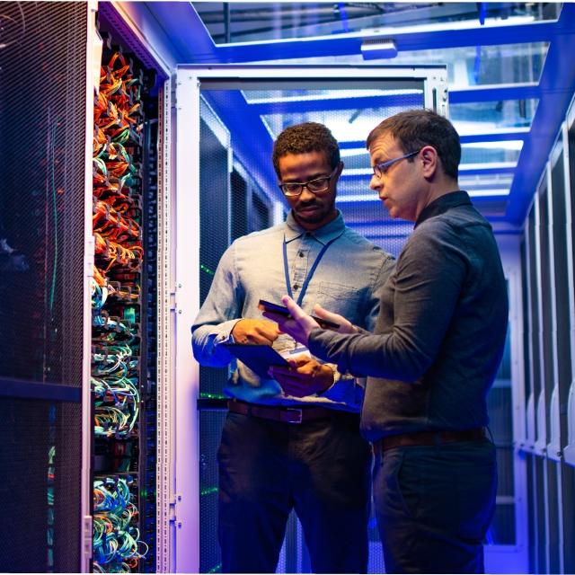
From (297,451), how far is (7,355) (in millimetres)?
895

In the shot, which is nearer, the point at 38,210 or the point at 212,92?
the point at 38,210

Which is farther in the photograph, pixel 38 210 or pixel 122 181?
pixel 122 181

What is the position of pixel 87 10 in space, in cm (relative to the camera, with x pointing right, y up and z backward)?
(-66, 91, -276)

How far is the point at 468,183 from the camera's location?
24.9 ft

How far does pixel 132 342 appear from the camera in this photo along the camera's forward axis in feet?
11.2

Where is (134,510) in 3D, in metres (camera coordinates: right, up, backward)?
(-0.62, -0.90, -3.37)

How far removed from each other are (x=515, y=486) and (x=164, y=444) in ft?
21.4

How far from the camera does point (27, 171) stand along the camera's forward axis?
241cm

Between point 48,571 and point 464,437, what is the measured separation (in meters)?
1.30

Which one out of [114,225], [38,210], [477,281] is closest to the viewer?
[477,281]

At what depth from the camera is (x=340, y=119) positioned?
11.7 ft

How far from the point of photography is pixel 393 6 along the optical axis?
464 centimetres

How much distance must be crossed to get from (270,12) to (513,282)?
5.29 metres

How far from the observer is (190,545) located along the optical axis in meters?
3.36

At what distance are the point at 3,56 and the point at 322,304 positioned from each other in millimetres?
1183

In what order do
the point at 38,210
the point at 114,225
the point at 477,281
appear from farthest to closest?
the point at 114,225 > the point at 38,210 > the point at 477,281

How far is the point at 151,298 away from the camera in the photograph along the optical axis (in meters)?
3.55

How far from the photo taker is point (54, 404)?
2506 mm

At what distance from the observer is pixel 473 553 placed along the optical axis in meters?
1.93

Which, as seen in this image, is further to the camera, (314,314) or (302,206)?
(302,206)

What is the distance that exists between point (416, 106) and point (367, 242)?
0.97m

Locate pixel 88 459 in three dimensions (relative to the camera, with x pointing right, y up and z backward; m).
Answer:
(-0.62, -0.53, -2.61)
